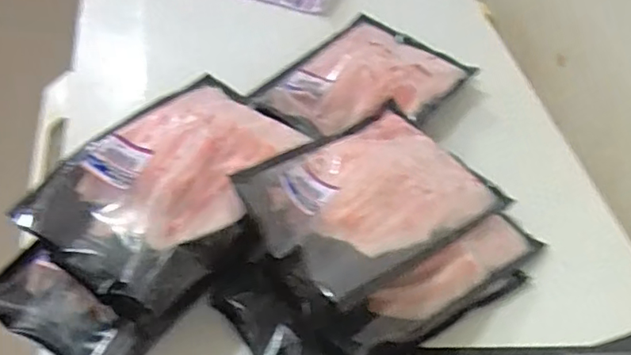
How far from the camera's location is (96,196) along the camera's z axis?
541mm

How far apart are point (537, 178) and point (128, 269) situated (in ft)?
1.68

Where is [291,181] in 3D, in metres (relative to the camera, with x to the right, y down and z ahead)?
(-0.024, 0.004, 0.574)

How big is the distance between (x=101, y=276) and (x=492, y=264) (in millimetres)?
383

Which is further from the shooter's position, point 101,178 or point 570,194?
point 570,194

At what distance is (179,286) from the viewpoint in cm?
48.9

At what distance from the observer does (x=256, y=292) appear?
21.08 inches

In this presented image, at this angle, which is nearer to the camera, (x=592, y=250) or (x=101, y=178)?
(x=101, y=178)

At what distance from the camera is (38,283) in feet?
1.84

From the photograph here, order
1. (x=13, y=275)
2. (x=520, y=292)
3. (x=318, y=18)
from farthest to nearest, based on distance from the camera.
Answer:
(x=318, y=18), (x=520, y=292), (x=13, y=275)

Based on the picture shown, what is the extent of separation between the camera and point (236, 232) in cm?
52.2

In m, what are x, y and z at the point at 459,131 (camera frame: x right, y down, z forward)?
(0.192, -0.061, 0.767)

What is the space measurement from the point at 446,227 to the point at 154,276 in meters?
0.28

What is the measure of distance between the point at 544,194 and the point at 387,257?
0.30 metres

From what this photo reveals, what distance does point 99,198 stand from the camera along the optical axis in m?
0.54

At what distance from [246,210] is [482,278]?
0.25 meters

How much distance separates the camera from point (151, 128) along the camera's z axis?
0.57m

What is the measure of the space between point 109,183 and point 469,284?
0.36 meters

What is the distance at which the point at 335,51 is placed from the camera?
76.1 centimetres

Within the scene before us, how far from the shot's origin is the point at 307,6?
92.0 centimetres

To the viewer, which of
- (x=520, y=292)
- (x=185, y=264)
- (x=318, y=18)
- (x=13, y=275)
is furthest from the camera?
(x=318, y=18)

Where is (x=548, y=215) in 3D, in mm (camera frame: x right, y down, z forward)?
(280, 46, 692)
